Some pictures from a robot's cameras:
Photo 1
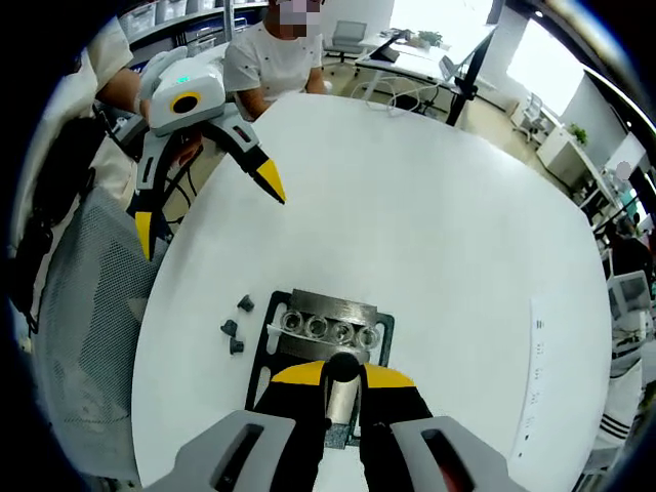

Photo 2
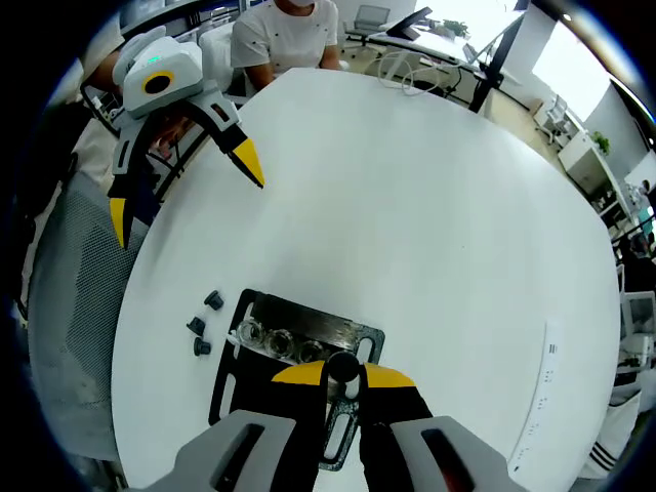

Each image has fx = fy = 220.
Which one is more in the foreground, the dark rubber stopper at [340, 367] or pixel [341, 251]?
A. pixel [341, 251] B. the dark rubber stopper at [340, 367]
B
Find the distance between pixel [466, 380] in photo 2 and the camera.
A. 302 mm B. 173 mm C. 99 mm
B
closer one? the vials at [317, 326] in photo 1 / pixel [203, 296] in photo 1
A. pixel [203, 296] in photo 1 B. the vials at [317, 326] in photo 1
B
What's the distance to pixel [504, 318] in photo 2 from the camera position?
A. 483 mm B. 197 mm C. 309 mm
B
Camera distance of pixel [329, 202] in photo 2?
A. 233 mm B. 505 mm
A
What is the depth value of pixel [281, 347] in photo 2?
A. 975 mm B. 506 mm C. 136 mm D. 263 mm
C
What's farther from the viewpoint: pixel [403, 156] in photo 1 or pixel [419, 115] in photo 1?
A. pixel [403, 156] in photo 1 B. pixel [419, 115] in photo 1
B
